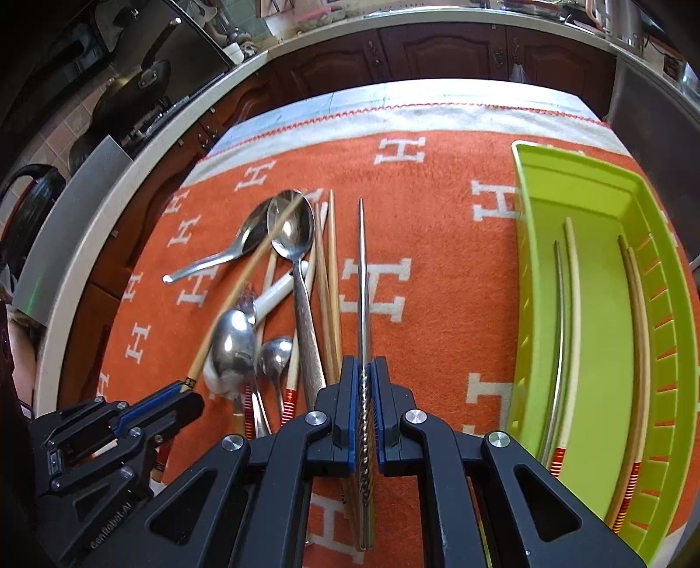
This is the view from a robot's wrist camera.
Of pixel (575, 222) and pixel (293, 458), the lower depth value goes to pixel (293, 458).
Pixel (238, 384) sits 0.146 meters from the camera.
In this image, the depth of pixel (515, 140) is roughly 0.199 meters.
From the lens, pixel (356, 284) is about 0.176 meters away.
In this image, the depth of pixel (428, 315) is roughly 0.153 meters.
